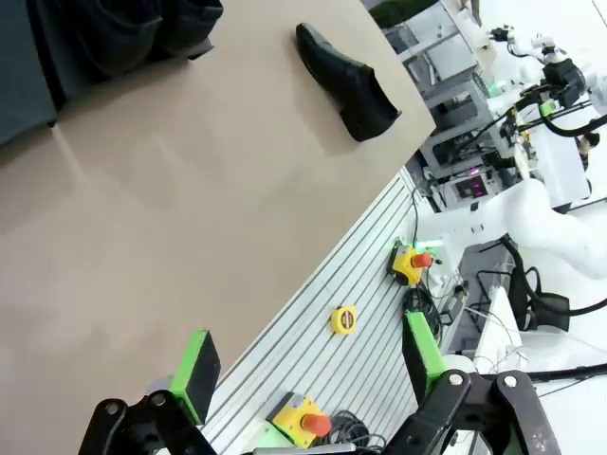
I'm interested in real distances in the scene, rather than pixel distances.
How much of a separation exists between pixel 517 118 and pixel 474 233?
2.312 meters

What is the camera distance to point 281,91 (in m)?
0.558

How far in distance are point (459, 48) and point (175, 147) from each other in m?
3.742

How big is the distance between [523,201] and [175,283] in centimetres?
76.5

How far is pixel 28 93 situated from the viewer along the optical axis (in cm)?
23.5

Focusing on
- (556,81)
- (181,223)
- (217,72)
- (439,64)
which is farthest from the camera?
(439,64)

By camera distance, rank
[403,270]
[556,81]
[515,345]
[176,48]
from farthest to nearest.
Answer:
[515,345]
[403,270]
[556,81]
[176,48]

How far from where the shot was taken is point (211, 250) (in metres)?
0.420

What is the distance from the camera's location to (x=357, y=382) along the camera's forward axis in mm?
726

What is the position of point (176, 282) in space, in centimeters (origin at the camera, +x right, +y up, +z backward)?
(-14.9, -5.8, -38.1)

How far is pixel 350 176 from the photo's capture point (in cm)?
63.3

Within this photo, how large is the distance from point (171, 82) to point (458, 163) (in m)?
2.542

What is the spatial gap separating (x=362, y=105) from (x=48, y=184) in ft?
1.705

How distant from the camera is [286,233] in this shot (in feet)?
1.656

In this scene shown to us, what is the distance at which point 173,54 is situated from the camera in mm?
338

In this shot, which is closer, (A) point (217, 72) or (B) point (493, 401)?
(B) point (493, 401)

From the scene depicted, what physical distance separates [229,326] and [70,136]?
0.301 metres

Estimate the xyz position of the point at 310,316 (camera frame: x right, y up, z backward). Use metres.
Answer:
(0.012, -0.168, -0.678)

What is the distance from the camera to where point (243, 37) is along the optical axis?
526 mm

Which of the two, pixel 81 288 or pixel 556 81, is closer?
pixel 81 288

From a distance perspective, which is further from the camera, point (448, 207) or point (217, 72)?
point (448, 207)

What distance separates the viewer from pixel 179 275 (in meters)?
0.385

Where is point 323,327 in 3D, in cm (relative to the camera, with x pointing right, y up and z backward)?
(3.9, -19.7, -69.6)
